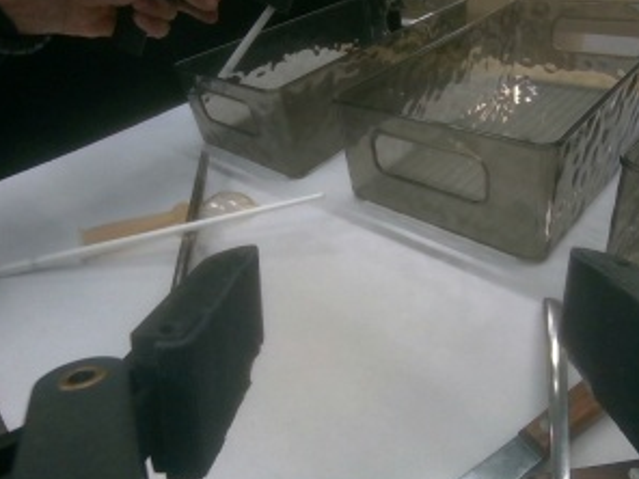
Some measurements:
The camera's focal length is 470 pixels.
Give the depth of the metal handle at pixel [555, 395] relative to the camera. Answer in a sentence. I'd estimate 182 millimeters.
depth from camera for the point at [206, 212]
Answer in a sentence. The point at [206, 212] sits about 372 millimeters away.
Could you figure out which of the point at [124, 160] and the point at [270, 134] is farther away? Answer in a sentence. The point at [124, 160] is further.
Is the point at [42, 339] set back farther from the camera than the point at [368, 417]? yes
